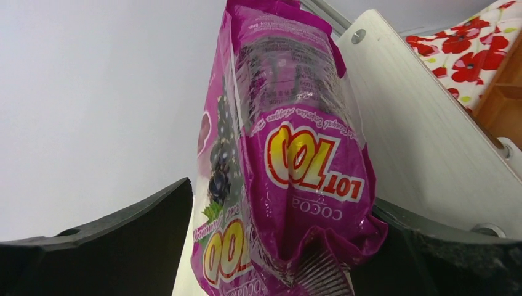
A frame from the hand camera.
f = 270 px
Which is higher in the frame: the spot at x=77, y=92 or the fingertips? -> the spot at x=77, y=92
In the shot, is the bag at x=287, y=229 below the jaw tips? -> yes
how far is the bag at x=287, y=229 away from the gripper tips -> 6.2cm
